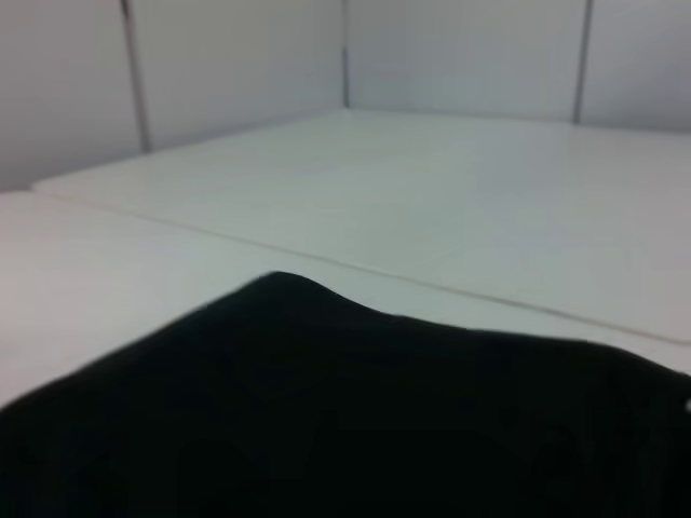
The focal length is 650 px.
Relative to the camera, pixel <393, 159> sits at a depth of 31.3 inches.
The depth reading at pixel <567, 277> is 17.2 inches.
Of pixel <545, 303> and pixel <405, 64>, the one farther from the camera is pixel <405, 64>.
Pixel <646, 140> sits 32.4 inches from the camera.
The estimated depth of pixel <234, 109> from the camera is 38.7 inches.
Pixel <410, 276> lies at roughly 17.7 inches from the camera.
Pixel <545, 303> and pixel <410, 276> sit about 3.7 inches from each other.
